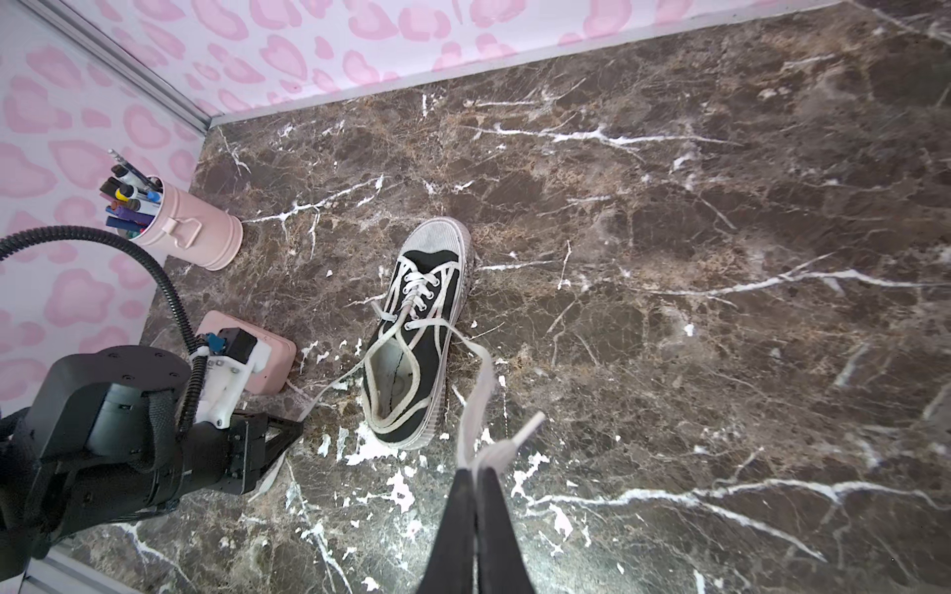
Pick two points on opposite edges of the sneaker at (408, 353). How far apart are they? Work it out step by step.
Physical span ~ 23.6 cm
Edges: (388, 444), (438, 218)
Span in the image = sqrt((438 - 388)**2 + (444 - 218)**2) = 231 px
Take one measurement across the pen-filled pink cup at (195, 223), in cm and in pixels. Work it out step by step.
Physical span ~ 8.4 cm
Edges: (178, 257), (206, 203)
Span in the image = sqrt((206 - 178)**2 + (257 - 203)**2) = 61 px
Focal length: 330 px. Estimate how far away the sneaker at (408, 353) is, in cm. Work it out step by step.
Depth = focal length * physical span / span in the image = 330 * 23.6 / 231 = 33.7 cm
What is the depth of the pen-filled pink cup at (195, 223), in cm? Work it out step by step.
Depth = focal length * physical span / span in the image = 330 * 8.4 / 61 = 45.4 cm
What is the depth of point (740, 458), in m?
0.285
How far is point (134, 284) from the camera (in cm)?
61.9
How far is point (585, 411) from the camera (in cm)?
33.1
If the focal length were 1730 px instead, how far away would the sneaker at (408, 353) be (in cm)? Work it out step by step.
Depth = focal length * physical span / span in the image = 1730 * 23.6 / 231 = 176.7 cm
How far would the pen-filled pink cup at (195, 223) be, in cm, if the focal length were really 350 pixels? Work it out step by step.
Depth = focal length * physical span / span in the image = 350 * 8.4 / 61 = 48.2 cm
